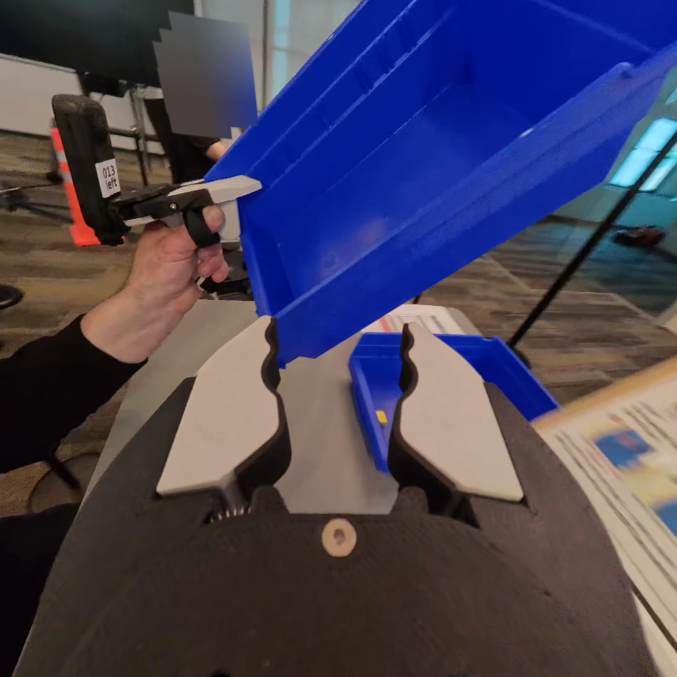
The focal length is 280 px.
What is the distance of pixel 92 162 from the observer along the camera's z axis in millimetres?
263

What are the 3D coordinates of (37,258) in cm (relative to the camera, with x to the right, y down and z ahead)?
(-203.8, -53.9, 192.6)

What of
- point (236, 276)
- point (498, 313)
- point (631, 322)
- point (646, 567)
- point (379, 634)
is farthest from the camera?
point (631, 322)

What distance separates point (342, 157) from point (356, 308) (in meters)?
0.198

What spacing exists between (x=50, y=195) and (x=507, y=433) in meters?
3.983

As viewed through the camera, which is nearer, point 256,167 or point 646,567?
point 646,567

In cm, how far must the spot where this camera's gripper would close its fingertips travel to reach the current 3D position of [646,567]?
29.1

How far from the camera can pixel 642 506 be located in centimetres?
22.3

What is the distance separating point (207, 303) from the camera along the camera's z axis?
630mm

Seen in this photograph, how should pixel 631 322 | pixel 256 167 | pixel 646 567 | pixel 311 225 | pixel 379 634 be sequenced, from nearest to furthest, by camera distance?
pixel 379 634 < pixel 646 567 < pixel 256 167 < pixel 311 225 < pixel 631 322

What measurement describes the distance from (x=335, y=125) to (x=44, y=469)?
4.698ft

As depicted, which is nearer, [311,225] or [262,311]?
[262,311]

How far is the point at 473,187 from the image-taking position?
0.496 feet

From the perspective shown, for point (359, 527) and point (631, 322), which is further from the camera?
point (631, 322)

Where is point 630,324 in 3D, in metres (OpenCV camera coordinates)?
(2.957, -0.144, 2.871)

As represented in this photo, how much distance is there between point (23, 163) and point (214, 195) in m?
4.635

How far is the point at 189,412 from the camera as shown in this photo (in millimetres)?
79

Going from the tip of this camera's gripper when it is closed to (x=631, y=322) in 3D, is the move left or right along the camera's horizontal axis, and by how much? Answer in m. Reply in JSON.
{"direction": "right", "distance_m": 2.991}

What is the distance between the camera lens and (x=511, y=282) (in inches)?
122.85

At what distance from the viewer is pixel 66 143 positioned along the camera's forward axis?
0.252 meters

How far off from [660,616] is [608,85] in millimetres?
324

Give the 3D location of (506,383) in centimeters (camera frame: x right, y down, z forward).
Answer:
(31.2, 8.3, 52.7)

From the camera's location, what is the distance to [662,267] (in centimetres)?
434.1

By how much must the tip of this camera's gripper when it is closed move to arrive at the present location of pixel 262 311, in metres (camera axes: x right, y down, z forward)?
(-0.071, -0.018, 0.118)

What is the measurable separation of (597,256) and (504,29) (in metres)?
5.771

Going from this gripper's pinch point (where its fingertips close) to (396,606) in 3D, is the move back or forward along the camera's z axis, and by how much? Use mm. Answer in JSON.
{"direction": "back", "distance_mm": 102}

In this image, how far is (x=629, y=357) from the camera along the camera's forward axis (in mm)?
2390
